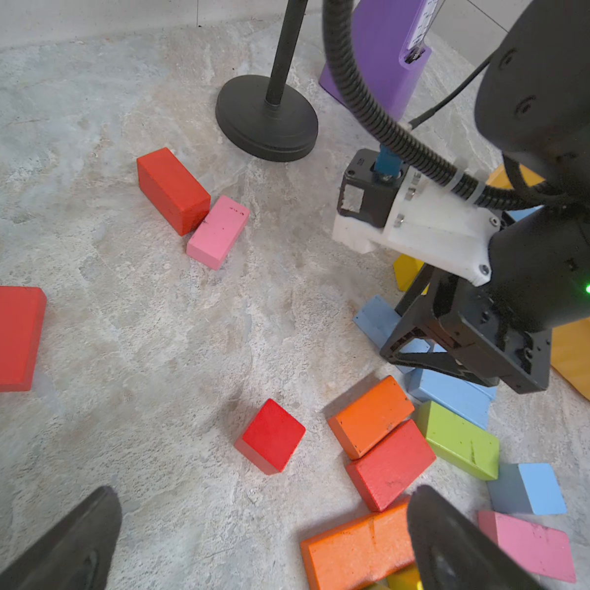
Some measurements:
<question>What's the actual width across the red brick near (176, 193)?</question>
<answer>3.7 centimetres</answer>
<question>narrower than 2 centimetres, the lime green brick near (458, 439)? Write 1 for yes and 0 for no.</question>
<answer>0</answer>
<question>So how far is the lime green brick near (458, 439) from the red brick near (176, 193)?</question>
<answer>That's roughly 26.3 centimetres.</answer>
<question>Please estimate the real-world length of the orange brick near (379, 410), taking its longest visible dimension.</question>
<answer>It's 5.9 centimetres long.</answer>
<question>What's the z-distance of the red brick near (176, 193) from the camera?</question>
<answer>That's 24.8 centimetres.</answer>
